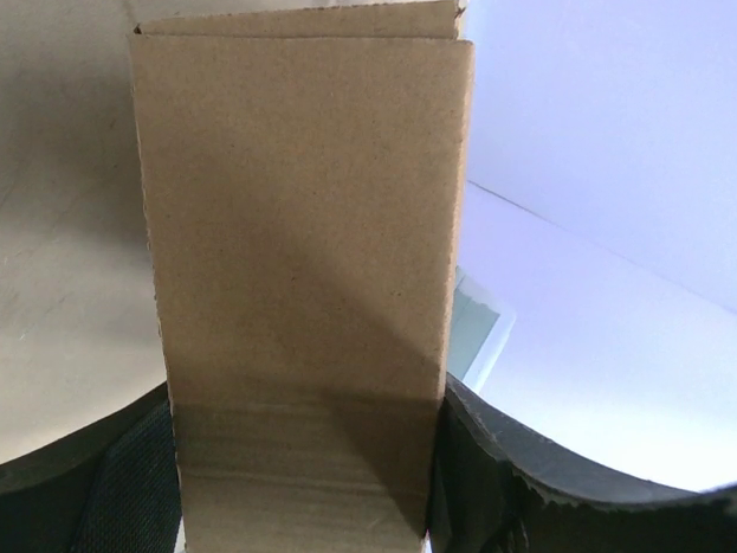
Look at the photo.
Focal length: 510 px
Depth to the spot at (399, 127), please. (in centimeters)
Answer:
9.1 centimetres
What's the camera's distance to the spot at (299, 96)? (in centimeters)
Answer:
9.0 centimetres
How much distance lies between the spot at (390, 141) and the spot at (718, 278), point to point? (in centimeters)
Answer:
90.2 centimetres
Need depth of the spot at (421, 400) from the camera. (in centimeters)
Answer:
10.9 centimetres
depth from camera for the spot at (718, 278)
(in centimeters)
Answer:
81.4 centimetres
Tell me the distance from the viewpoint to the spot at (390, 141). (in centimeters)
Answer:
9.2 centimetres
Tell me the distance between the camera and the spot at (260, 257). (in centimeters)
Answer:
10.1 centimetres
